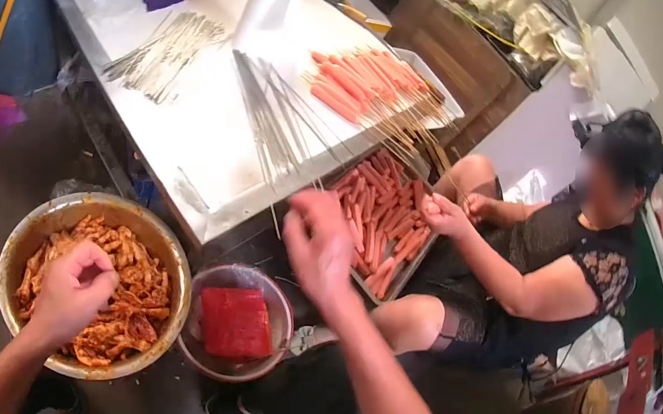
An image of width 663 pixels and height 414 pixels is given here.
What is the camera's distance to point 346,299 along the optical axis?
1.270ft

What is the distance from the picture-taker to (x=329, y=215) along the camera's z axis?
40.0cm

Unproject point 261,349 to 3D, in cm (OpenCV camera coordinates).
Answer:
(-13.5, 30.0, 67.0)

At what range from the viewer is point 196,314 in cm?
63.4

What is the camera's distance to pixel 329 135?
625mm

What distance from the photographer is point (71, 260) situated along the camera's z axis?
0.864ft

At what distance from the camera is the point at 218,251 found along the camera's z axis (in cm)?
74.9

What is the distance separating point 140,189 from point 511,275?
0.857 meters

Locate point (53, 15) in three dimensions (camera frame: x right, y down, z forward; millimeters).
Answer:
(-742, -544, 612)

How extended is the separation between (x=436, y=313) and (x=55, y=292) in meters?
0.615

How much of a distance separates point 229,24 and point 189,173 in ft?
1.345

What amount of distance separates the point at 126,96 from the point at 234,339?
0.484 meters

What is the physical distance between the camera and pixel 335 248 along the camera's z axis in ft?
1.290

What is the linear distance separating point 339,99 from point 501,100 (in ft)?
3.231

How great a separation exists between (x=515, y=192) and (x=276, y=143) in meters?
1.154

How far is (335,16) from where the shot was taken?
2.923 feet

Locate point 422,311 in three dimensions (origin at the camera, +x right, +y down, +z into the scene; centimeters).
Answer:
(18.1, 19.8, 63.2)

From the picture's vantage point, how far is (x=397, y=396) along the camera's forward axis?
1.193 ft
